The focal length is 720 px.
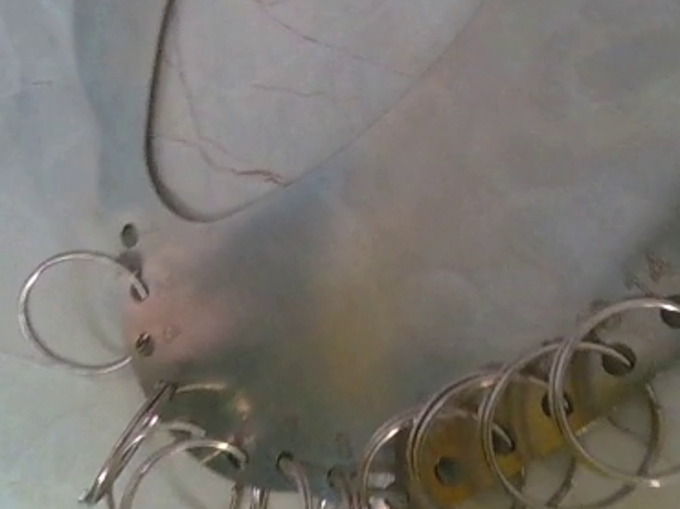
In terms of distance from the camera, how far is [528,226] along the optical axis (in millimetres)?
96

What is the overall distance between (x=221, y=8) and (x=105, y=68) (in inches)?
1.07

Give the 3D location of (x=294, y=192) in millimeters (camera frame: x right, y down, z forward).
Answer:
(-7, -10, 114)

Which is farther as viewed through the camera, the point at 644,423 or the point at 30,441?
the point at 30,441

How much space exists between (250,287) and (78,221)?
0.041m

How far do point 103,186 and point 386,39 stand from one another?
2.39 inches

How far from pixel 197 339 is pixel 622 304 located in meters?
0.071

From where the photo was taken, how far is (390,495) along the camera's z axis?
10.9 cm

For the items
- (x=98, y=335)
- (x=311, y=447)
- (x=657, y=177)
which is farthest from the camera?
(x=98, y=335)

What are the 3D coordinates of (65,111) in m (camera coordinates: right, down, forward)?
(-0.051, -0.026, 0.138)

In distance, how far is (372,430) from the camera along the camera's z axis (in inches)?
4.33

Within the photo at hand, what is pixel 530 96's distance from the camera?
0.311ft

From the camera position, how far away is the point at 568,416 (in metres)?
0.094

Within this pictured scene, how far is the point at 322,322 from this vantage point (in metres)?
0.113

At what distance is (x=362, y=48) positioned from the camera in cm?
10.7

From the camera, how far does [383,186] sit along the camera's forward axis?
10.6 cm

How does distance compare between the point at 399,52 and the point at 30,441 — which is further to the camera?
the point at 30,441
